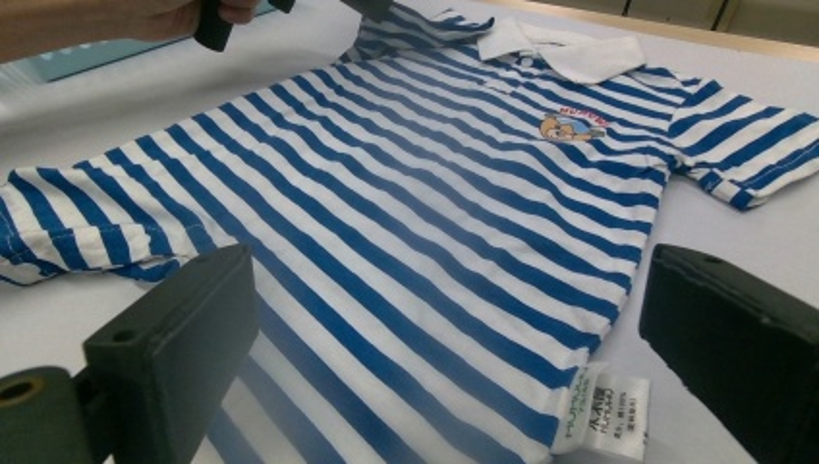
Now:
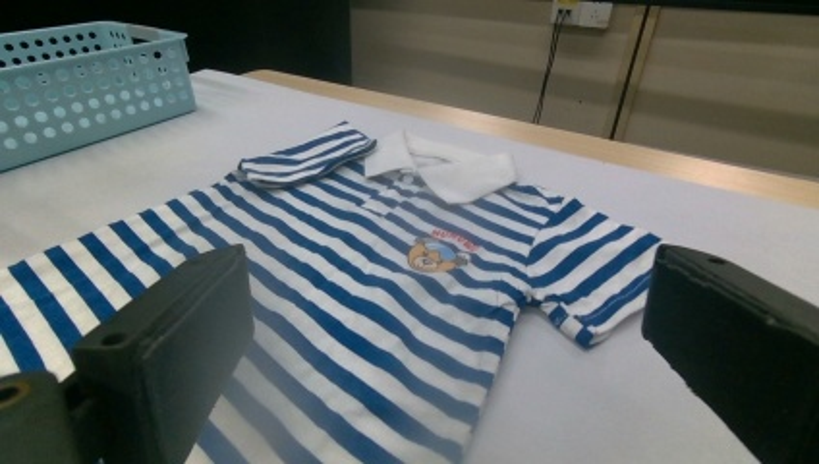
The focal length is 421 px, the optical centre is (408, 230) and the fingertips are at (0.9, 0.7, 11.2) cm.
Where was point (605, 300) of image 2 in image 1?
[761, 169]
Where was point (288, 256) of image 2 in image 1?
[420, 126]
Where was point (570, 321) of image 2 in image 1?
[725, 185]
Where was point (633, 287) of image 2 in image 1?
[792, 159]
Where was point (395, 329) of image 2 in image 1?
[543, 185]
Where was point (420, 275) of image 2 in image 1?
[558, 142]
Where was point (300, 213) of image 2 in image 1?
[421, 91]
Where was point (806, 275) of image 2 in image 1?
out of view
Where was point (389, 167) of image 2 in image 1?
[506, 49]
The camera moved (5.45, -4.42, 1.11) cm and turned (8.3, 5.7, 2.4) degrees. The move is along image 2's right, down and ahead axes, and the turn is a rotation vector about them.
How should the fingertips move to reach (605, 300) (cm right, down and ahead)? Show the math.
Match in image 1: (761, 169)
Lens distortion: small
Without the rotation = (761, 169) rotated by (-8.3, -5.7, -2.4) degrees = (690, 220)
Shift in x = 690 - 605 = 85 px
Pixels from centre = 690 - 408 = 282 px
Depth = (focal length · move right - pixels from centre · move ahead) / shift = (421 · 5.45 - 282 · 1.11) / 85 = (2294.45 - 313.02) / 85 = 1981.43 / 85 = 23.3 cm
Right of the camera = (x - centre x) · depth / focal length = (605 - 408) · 23.3 / 421 = 10.9 cm
Down from the camera = (y - centre y) · depth / focal length = (300 - 230) · 23.3 / 421 = 3.9 cm
Offset = (right, down, depth) - fingertips = (10.9, 3.9, 23.3) - (0.9, 0.7, 11.2) = (10.0, 3.2, 12.1) cm
Would closing now pinch that exact spot? no
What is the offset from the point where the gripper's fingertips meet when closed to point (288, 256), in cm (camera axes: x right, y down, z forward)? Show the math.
Match in image 1: (420, 126)
Lens distortion: small
Without the rotation = (420, 126) rotated by (-8.3, -5.7, -2.4) degrees = (375, 189)
Shift in x = 375 - 288 = 87 px
Pixels from centre = 375 - 408 = -33 px
Depth = (focal length · move right - pixels from centre · move ahead) / shift = (421 · 5.45 - (-33) · 1.11) / 87 = (2294.45 - (-36.63)) / 87 = 2331.08 / 87 = 26.8 cm
Right of the camera = (x - centre x) · depth / focal length = (288 - 408) · 26.8 / 421 = -7.6 cm
Down from the camera = (y - centre y) · depth / focal length = (256 - 230) · 26.8 / 421 = 1.7 cm
Offset = (right, down, depth) - fingertips = (-7.6, 1.7, 26.8) - (0.9, 0.7, 11.2) = (-8.5, 1.0, 15.6) cm
Would closing now pinch that exact spot? no
